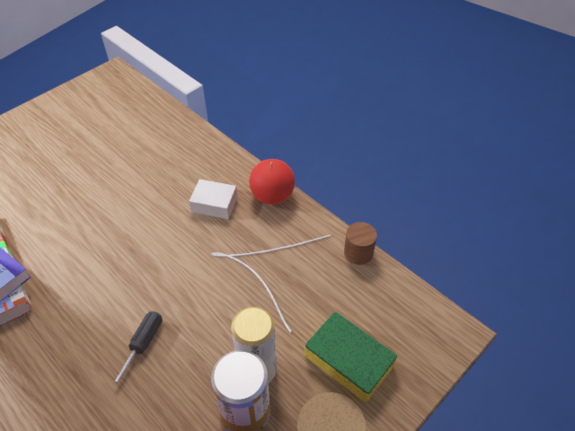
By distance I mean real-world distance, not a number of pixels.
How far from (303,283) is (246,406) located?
267 mm

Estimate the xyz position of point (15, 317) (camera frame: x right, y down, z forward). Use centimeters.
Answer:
(-40.8, 15.3, 83.2)

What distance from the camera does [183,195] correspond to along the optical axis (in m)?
0.986

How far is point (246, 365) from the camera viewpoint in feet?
2.148

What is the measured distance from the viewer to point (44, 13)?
292.0 cm

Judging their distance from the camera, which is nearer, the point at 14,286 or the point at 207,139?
the point at 14,286

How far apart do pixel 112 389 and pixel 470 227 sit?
168.1 cm

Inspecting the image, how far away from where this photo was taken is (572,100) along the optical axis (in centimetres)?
261.8

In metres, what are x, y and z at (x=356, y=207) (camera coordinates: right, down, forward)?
(0.274, -0.030, 2.202)

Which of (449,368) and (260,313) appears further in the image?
(449,368)

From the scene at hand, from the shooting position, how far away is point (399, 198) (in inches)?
87.84

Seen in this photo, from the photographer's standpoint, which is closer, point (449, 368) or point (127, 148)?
point (449, 368)

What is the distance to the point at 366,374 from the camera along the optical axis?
73.6cm

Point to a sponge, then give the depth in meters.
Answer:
(350,356), 0.753 meters

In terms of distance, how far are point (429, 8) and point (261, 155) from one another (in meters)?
1.487

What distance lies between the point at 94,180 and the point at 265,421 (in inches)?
21.50

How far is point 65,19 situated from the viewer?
3040mm

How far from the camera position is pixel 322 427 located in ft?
2.375
